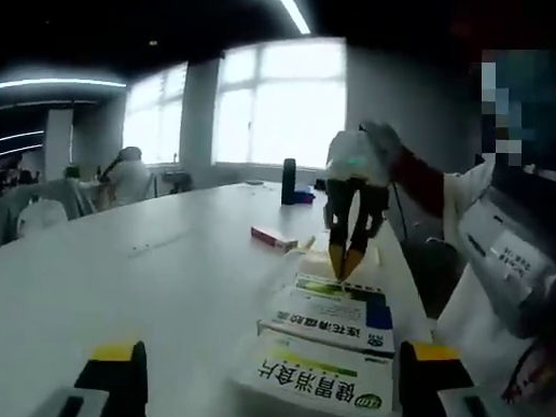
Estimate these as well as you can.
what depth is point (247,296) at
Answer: ~13.0 inches
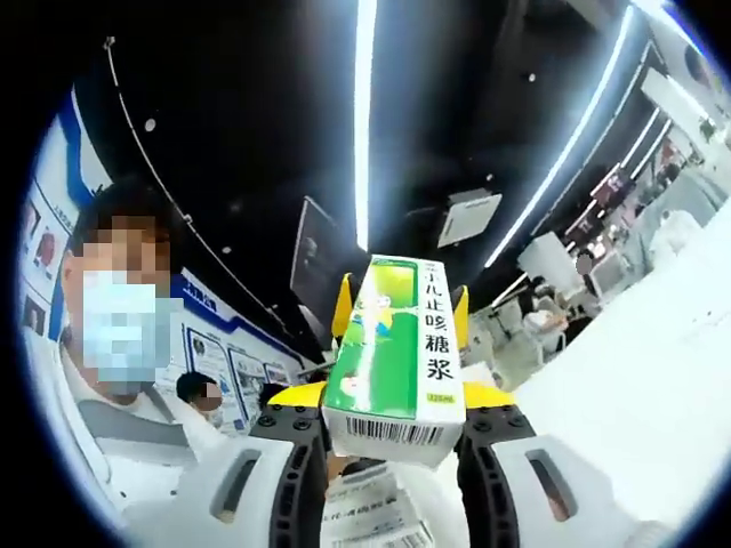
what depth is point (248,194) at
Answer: ~72.6 inches
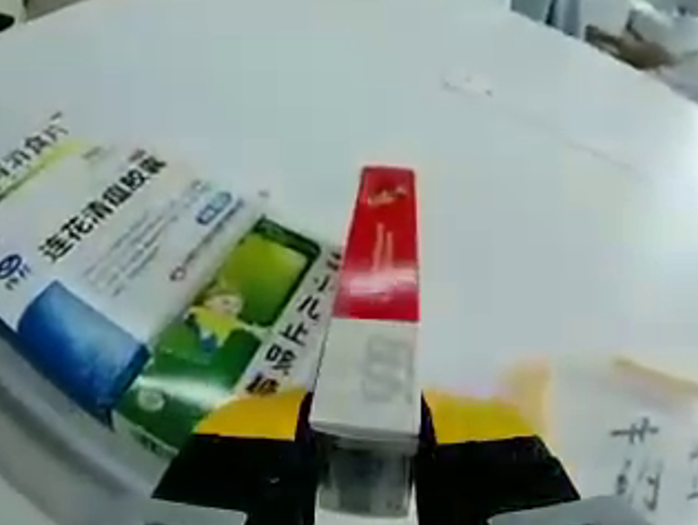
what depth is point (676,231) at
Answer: ~16.8 inches
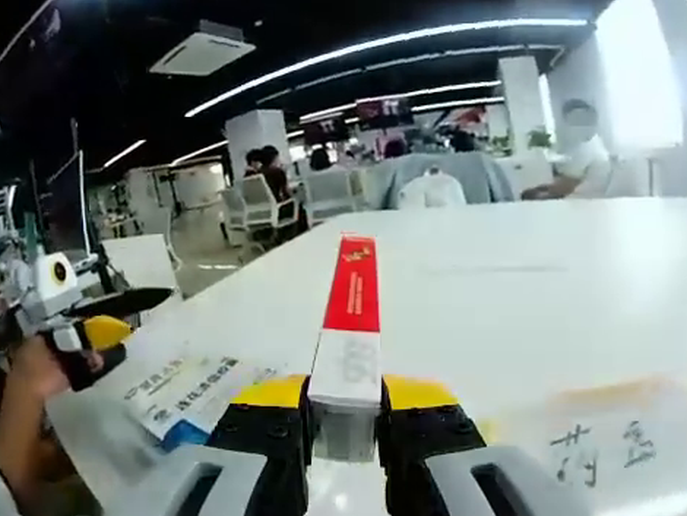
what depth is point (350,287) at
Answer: ~6.2 inches
